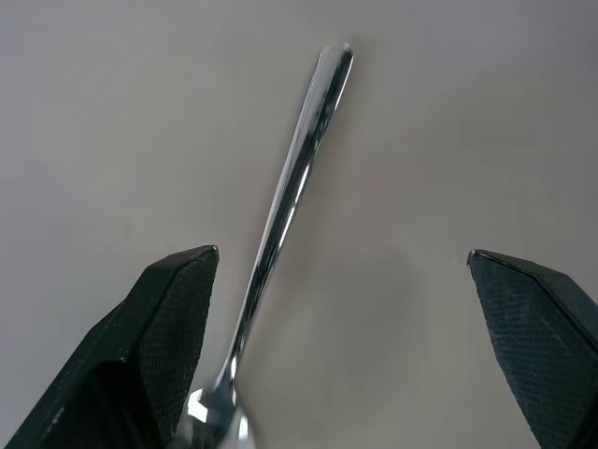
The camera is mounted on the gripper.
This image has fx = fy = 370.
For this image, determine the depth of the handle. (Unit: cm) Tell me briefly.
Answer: From where the picture was taken, the handle is about 10.9cm away.
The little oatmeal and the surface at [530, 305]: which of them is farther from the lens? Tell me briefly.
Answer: I don't see any little oatmeal in this image.
